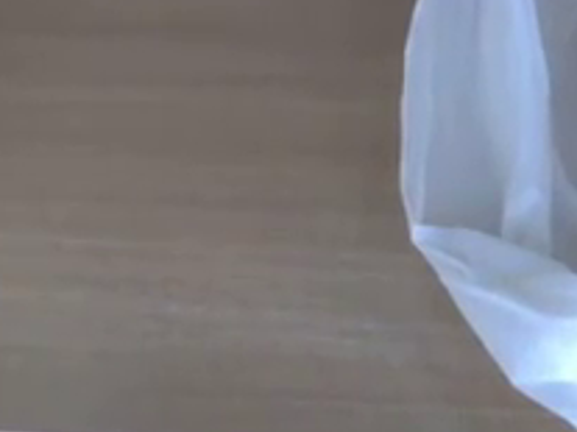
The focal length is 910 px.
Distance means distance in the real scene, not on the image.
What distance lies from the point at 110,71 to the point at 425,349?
28.1 cm

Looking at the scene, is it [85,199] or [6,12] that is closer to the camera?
[85,199]

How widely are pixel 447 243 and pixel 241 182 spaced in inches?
5.60

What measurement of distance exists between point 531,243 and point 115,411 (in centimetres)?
23.3

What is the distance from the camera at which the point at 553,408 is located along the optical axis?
427 mm

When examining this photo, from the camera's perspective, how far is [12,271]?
51.0 centimetres

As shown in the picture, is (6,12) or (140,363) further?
(6,12)

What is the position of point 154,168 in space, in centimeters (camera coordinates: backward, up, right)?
(-56.8, 2.7, -8.2)

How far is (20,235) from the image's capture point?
1.731 feet

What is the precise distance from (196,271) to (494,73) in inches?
7.85

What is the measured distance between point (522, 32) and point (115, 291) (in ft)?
0.887

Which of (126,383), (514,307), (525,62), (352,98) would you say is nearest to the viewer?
(514,307)

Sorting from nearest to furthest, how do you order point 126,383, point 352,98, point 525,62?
point 126,383 < point 525,62 < point 352,98

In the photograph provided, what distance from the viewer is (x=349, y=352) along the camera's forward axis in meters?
0.487

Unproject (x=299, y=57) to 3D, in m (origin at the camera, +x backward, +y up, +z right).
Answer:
(-0.642, 0.102, 0.005)

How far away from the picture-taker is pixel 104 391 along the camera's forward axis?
18.23 inches

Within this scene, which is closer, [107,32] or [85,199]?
[85,199]

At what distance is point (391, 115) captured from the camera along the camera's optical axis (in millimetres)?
610

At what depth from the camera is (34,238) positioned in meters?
0.527

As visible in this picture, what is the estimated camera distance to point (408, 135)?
0.509m

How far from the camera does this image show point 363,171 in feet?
1.888

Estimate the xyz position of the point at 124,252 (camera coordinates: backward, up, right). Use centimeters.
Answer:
(-52.3, -2.1, -9.4)

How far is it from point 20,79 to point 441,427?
1.148 ft
